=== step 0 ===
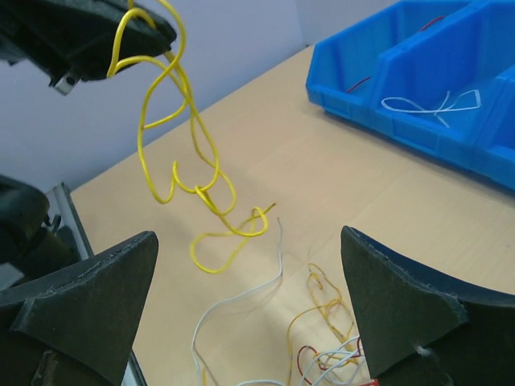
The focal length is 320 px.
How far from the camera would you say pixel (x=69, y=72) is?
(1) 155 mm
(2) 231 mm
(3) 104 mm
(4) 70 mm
2
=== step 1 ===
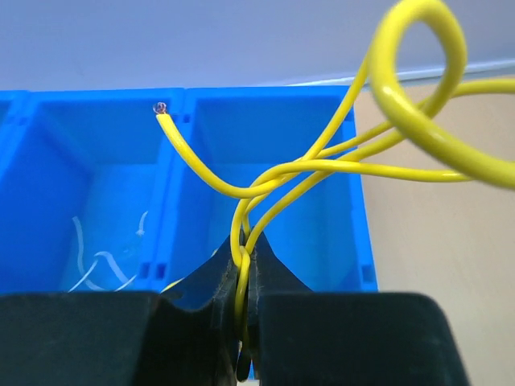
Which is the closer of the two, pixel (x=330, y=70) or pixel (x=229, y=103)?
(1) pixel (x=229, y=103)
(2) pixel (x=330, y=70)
1
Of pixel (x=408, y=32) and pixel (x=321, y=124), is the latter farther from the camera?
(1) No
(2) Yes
1
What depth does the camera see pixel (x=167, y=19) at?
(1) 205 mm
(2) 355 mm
2
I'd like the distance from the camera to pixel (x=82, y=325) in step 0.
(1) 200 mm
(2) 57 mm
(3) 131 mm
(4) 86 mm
4
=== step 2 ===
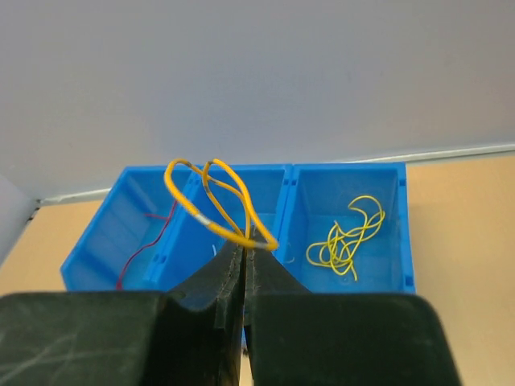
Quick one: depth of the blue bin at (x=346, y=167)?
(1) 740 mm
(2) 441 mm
2
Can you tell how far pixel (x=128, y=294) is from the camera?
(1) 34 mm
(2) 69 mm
1
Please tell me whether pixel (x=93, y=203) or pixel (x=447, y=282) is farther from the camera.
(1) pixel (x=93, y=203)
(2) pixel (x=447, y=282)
1
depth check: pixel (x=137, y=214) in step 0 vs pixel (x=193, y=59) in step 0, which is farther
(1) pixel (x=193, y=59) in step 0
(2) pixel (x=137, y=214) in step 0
1
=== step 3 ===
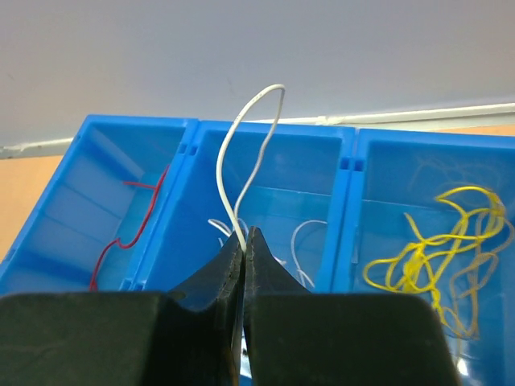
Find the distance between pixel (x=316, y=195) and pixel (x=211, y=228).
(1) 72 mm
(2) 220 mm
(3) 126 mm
3
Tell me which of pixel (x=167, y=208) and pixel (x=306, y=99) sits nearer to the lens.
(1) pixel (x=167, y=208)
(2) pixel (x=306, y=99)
1
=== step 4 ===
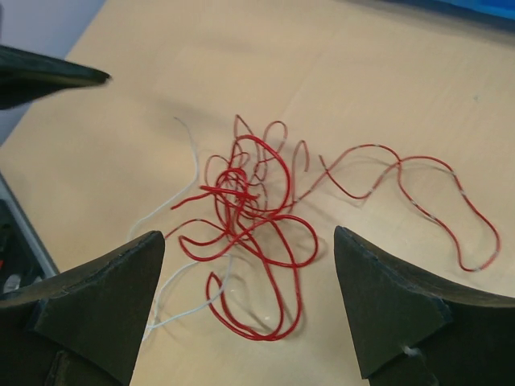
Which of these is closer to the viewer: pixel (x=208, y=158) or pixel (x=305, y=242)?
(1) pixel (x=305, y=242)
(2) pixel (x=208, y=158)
1
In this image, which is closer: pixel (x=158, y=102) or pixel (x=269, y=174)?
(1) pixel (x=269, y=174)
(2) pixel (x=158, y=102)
1
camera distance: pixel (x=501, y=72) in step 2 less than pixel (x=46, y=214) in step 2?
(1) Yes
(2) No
1
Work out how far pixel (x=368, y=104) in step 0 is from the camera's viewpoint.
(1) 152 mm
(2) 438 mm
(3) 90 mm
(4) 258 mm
2
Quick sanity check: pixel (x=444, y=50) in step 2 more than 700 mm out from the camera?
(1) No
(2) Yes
1
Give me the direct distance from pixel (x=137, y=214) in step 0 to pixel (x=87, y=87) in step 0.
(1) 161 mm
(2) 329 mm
2
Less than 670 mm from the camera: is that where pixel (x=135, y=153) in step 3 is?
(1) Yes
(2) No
1
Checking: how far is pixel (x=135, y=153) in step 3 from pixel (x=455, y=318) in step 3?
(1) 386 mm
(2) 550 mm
1
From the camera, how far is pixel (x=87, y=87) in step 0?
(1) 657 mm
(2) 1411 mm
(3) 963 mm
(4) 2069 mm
1
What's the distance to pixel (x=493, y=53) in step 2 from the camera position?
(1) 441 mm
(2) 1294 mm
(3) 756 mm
1
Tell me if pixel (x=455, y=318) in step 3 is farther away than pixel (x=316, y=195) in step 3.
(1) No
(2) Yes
1
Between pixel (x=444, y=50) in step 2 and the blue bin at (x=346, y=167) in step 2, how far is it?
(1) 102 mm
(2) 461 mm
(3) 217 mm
3
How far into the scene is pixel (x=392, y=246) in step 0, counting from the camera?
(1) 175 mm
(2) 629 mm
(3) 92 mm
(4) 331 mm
4
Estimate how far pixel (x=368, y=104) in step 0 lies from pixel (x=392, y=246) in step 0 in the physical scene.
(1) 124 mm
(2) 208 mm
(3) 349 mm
2
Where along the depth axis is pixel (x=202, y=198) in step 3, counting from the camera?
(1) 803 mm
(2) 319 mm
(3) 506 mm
2
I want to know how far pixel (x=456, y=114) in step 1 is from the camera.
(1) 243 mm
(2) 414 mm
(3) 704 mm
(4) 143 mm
2
